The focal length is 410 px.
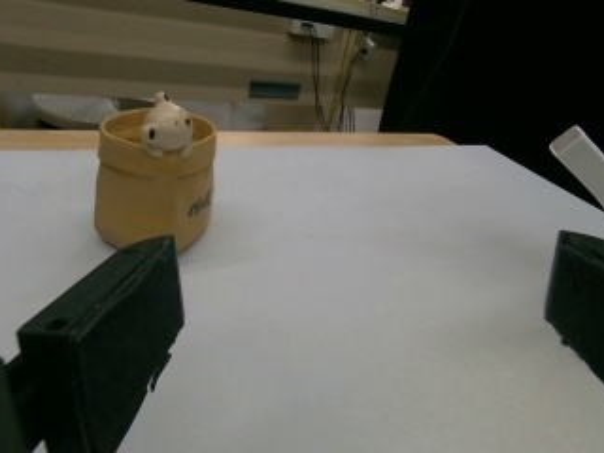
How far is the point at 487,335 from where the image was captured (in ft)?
0.904

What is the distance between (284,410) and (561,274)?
0.514 ft

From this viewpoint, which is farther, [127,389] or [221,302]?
[221,302]

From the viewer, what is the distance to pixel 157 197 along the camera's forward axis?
25.6cm

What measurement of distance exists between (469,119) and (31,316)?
156.3 centimetres

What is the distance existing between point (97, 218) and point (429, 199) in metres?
0.324

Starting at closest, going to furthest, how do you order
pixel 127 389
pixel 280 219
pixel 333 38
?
pixel 127 389 < pixel 280 219 < pixel 333 38

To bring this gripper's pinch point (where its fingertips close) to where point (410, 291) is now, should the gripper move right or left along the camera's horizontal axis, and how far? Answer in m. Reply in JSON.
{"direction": "right", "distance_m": 0.065}

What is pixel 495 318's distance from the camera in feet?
0.960

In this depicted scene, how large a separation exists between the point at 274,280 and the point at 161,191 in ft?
0.307

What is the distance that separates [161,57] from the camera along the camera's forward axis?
133.7 cm

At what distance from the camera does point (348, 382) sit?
0.223 meters

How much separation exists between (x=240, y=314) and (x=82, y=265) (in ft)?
0.346

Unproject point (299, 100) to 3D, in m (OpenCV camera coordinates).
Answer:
(-0.010, -0.503, 1.646)

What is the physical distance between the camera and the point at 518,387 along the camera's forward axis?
24.1 cm

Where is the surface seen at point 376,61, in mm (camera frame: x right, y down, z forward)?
(309, -683, 1680)

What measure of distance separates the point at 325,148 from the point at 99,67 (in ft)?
3.533

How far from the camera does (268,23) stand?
1.411 m

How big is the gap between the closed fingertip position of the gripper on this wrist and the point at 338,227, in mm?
246

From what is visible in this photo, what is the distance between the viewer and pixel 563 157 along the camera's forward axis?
0.250m

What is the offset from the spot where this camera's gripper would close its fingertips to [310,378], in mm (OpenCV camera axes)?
(-10, 75, 109)

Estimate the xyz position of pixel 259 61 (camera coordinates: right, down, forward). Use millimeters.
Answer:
(-152, -594, 1480)

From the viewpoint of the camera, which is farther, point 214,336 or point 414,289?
point 414,289

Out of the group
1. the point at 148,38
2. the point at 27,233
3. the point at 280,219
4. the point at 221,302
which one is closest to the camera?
the point at 221,302

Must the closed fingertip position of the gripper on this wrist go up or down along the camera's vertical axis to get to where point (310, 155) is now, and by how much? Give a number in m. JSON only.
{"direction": "up", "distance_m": 0.090}

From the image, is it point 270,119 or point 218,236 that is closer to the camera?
point 218,236

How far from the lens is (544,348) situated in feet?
0.897
